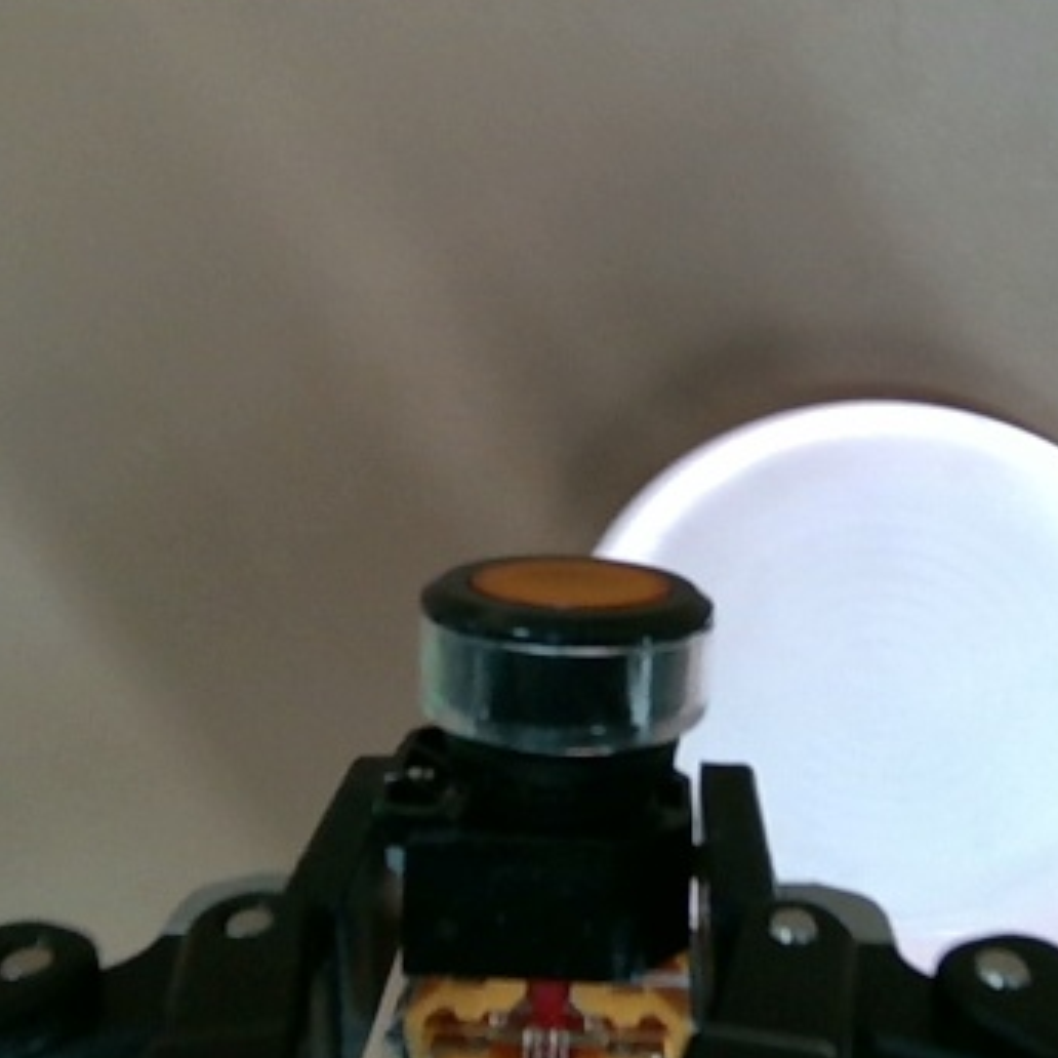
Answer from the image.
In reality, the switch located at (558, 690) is 3.2 centimeters wide.
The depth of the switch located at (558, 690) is 12.5 centimeters.
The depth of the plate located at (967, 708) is 34.7 centimeters.
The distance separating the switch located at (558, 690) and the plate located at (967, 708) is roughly 25.2 centimeters.
